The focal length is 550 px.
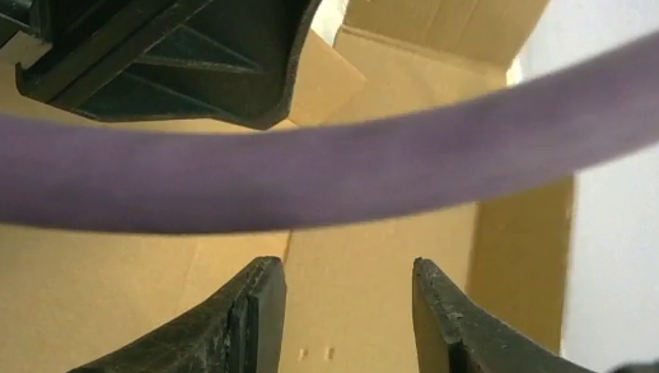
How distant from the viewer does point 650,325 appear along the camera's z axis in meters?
0.605

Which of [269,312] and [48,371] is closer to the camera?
[269,312]

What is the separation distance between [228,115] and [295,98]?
3.66 inches

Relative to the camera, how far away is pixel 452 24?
0.267 meters

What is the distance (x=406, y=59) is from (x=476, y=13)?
0.139ft

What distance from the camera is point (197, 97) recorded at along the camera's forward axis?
16.2cm

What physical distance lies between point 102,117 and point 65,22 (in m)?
0.027

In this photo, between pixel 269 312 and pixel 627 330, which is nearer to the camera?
pixel 269 312

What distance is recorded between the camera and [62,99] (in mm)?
123

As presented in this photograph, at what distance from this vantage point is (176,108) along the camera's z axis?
15.7 centimetres

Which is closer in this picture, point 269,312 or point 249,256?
point 269,312

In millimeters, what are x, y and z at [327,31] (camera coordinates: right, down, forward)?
(-1, -80, 288)

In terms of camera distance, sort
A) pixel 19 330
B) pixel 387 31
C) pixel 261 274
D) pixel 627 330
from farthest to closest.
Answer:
pixel 627 330 → pixel 387 31 → pixel 19 330 → pixel 261 274

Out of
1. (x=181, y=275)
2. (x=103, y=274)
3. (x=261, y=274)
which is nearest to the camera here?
(x=261, y=274)

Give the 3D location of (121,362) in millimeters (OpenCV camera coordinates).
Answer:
(-30, 25, 80)

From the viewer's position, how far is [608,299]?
622 mm

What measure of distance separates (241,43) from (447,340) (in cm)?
9.2

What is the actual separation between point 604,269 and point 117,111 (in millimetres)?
603

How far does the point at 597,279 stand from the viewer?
2.027ft

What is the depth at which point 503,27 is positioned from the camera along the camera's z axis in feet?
0.857

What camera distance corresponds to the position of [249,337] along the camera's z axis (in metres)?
0.116

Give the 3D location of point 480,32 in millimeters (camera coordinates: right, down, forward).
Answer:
(74, -75, 266)
